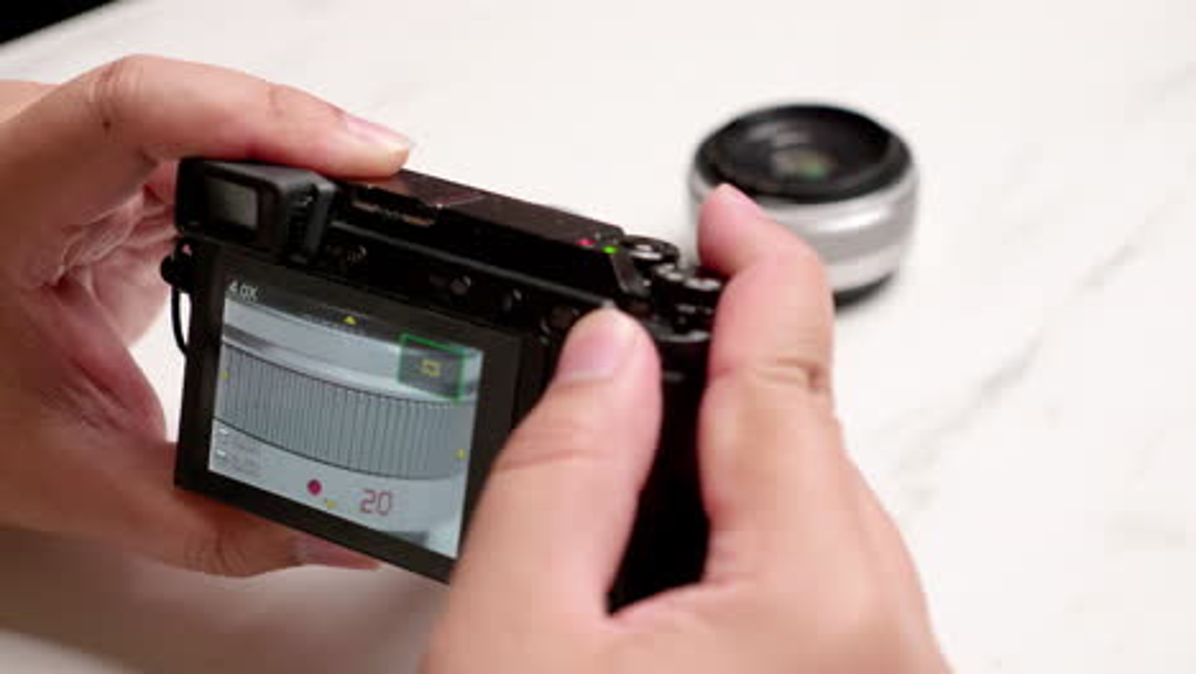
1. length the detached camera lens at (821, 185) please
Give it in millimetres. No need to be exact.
58 mm
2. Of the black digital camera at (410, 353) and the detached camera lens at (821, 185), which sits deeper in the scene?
the detached camera lens
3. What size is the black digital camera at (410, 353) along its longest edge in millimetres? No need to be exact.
109 mm
